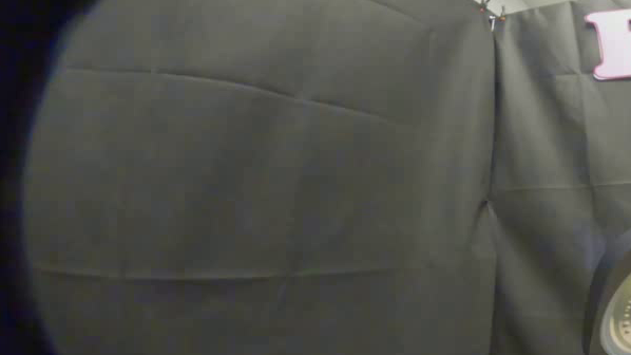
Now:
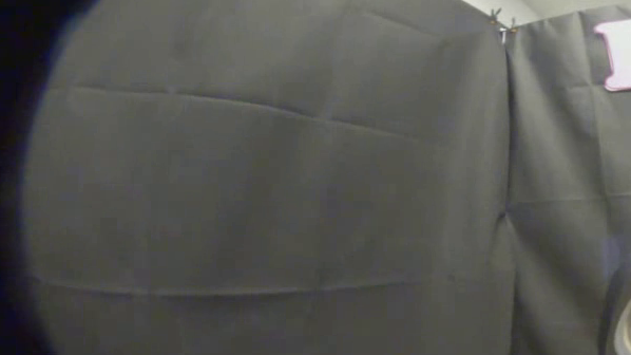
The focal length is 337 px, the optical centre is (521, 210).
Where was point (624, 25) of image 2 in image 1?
[615, 15]
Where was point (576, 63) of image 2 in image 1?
[565, 52]
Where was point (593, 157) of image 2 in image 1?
[579, 146]
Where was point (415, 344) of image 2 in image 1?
[392, 335]
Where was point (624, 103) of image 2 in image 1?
[612, 91]
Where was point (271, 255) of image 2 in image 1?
[244, 239]
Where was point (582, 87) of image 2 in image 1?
[571, 75]
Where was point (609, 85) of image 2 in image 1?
[598, 73]
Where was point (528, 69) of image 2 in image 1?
[516, 56]
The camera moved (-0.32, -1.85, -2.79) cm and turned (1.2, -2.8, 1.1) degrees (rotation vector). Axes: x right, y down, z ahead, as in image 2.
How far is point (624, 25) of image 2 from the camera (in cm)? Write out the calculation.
Match in image 1: (615, 15)
Lens distortion: too large to triangulate
Depth by eye: about 108.0 cm
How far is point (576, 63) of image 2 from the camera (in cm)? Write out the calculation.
Match in image 1: (565, 52)
Lens distortion: too large to triangulate
Depth by eye: about 114.1 cm
